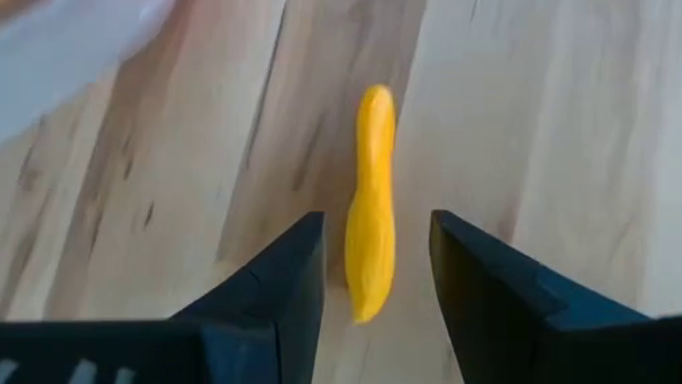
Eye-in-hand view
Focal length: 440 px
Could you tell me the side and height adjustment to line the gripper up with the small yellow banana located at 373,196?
To aim the arm at the small yellow banana located at 373,196, jog it 0.1 inches left and 0.1 inches up.
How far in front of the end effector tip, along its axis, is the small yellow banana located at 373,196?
Depth-wise, along the approach, the small yellow banana located at 373,196 lies in front of the fingers by 0.5 inches.
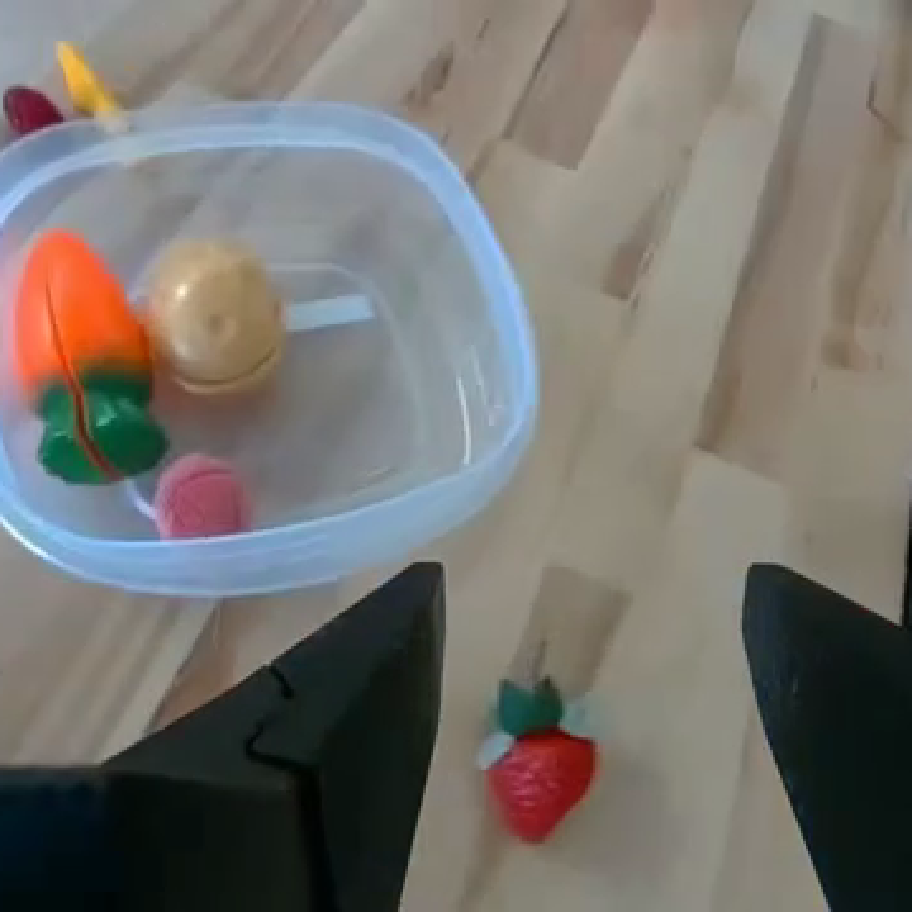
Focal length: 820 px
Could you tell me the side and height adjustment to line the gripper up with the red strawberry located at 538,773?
To aim the arm at the red strawberry located at 538,773, jog it 0.4 inches left and 4.5 inches down.
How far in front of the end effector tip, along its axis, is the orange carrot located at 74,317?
Depth-wise, along the approach, the orange carrot located at 74,317 lies in front of the fingers by 6.0 inches.
